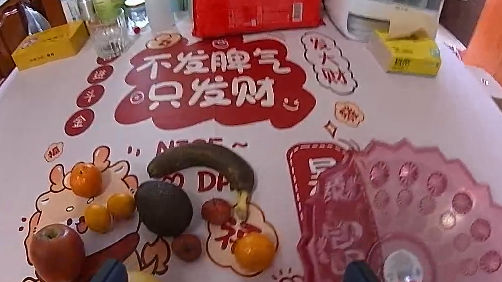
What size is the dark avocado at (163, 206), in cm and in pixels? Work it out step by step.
Physical size ≈ 5.5 cm
Opposite edges: (150, 231), (175, 185)
Size in pixels = √((175 − 150)² + (231 − 185)²) = 52 px
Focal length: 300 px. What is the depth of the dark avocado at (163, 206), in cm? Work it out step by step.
Distance from the camera = focal length × physical size ÷ size in pixels = 300 × 5.5 ÷ 52 = 31.7 cm
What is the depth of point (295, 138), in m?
0.41
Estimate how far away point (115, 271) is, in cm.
10.6
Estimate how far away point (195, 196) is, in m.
0.36
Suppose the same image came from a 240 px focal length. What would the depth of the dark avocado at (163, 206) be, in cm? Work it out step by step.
Distance from the camera = focal length × physical size ÷ size in pixels = 240 × 5.5 ÷ 52 = 25.4 cm
